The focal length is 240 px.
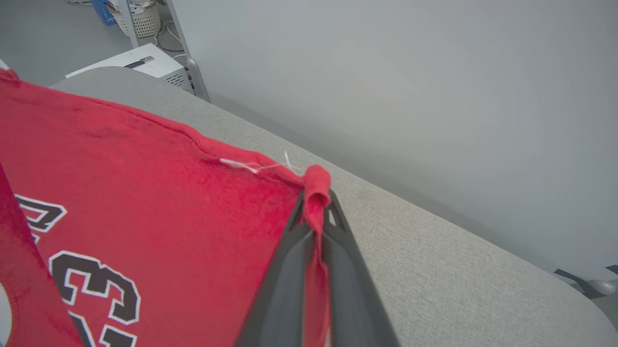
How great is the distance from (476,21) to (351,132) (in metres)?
0.308

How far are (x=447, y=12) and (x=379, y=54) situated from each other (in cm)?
11.4

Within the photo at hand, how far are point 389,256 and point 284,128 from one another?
512 mm

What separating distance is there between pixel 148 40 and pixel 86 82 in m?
1.066

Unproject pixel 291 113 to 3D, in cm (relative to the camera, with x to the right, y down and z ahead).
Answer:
(-4.3, -16.0, 65.0)

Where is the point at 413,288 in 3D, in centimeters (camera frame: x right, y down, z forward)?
(12.8, 14.3, 28.6)

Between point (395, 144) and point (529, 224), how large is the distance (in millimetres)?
302

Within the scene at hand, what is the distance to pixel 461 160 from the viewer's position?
445mm

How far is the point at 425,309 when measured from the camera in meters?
0.272

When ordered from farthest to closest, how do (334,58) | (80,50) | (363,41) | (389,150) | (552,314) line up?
(80,50), (389,150), (334,58), (363,41), (552,314)

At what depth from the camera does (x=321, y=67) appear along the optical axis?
0.491 m

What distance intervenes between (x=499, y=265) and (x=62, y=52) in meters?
2.123

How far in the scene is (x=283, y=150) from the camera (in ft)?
1.381

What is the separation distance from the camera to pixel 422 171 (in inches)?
20.33

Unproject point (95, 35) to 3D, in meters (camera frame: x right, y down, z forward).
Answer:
(-1.311, -0.847, 1.408)

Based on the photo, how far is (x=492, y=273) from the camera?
1.023 ft

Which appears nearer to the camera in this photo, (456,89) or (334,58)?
(456,89)

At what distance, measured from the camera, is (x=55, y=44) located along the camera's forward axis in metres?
1.350

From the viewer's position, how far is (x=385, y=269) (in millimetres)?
297

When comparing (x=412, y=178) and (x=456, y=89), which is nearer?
(x=456, y=89)

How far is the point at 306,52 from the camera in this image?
488 mm

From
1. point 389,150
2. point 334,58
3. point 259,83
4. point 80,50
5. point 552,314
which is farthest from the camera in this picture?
point 80,50

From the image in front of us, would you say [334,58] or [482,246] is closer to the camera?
[482,246]
